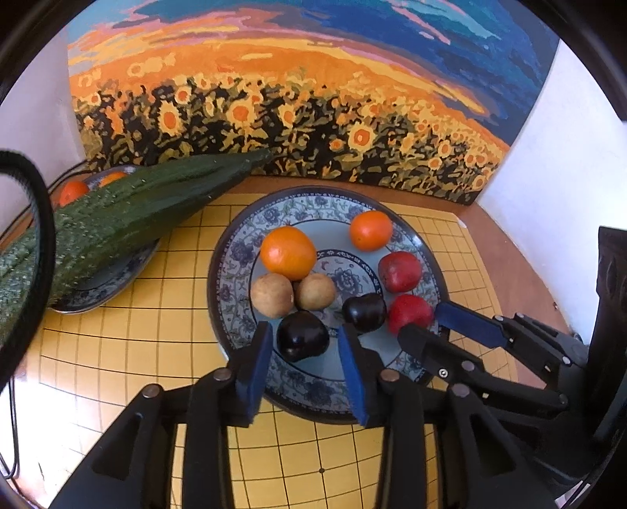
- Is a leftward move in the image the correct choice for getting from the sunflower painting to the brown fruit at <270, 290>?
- Yes
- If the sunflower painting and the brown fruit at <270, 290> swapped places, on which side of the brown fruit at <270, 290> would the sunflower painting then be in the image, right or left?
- Left
